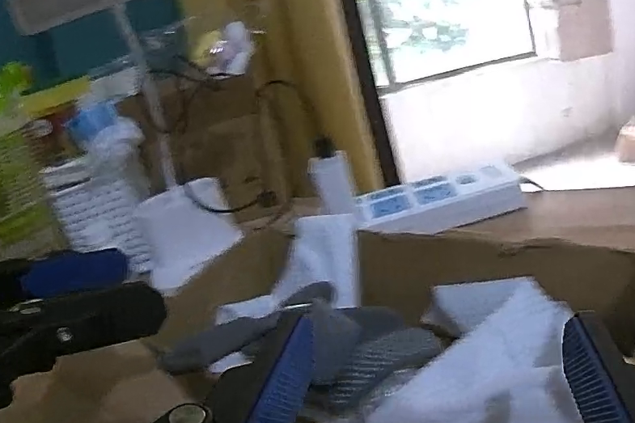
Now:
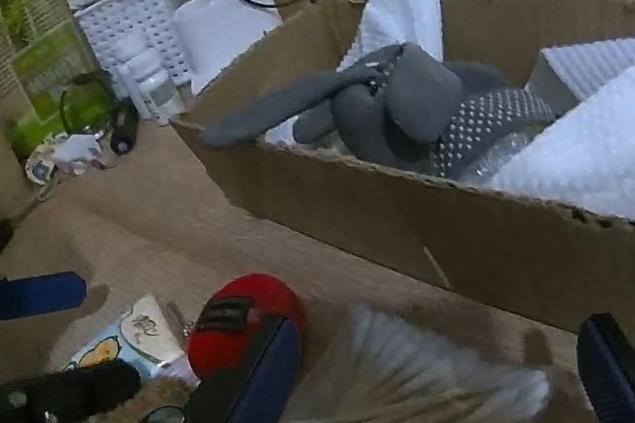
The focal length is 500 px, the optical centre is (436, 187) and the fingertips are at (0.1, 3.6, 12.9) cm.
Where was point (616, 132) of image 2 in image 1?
[478, 370]
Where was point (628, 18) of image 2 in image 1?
[502, 261]
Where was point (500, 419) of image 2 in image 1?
out of view
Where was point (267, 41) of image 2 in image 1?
[214, 264]
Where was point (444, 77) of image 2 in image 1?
[347, 327]
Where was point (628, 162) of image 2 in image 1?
[481, 397]
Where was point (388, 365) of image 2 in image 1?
out of view
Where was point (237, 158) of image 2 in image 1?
[189, 381]
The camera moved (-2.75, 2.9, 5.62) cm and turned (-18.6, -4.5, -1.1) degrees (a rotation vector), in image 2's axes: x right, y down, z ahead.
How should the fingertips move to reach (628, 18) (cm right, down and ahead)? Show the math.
Match in image 1: (502, 261)
Lens distortion: too large to triangulate
Estimated depth ≈ 19.6 cm
Right of the camera ≈ 8.3 cm
Down from the camera ≈ -7.3 cm
From the fingertips = (right, down, depth) − fingertips = (8.3, -7.3, 19.6) − (0.1, 3.6, 12.9) = (8.2, -10.9, 6.7) cm
Between the fingers? no
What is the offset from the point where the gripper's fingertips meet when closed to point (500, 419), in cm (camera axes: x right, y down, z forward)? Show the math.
Match in image 1: out of view, so can't triangulate
Estimated depth ≈ 12.4 cm
Right of the camera ≈ 1.7 cm
Down from the camera ≈ 6.3 cm
From the fingertips = (right, down, depth) − fingertips = (1.7, 6.3, 12.4) − (0.1, 3.6, 12.9) = (1.6, 2.7, -0.5) cm
Between the fingers? no
